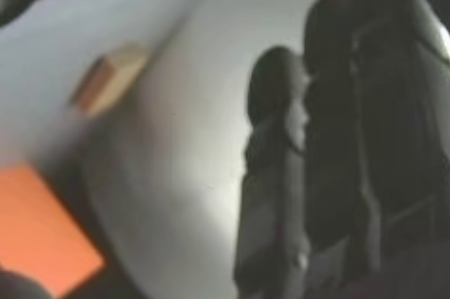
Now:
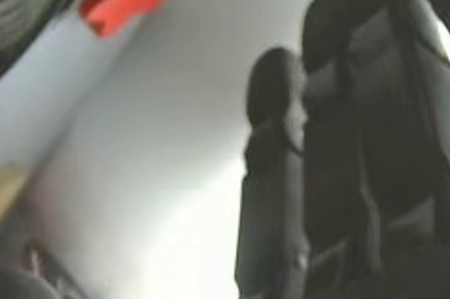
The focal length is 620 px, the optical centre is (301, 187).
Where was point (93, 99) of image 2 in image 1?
out of view
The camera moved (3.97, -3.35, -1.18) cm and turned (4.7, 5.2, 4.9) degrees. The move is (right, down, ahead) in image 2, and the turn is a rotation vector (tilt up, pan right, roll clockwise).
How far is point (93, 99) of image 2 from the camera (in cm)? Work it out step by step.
Same point in image 1: out of view, so can't triangulate
Depth by eye ≈ 43.6 cm
